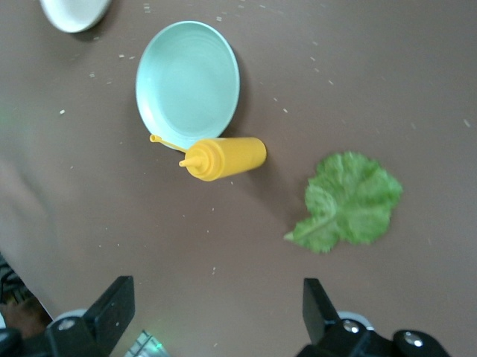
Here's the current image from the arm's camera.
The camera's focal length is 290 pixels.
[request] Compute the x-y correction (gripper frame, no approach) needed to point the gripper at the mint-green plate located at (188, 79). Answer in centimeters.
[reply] Left by 7.3 cm; up by 18.8 cm.
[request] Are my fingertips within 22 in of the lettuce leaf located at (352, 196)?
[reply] Yep.
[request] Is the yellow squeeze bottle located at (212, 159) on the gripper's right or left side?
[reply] Left.
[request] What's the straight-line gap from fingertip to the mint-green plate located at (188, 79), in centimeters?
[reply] 39.3 cm.
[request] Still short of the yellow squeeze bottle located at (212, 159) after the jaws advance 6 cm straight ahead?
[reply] Yep.
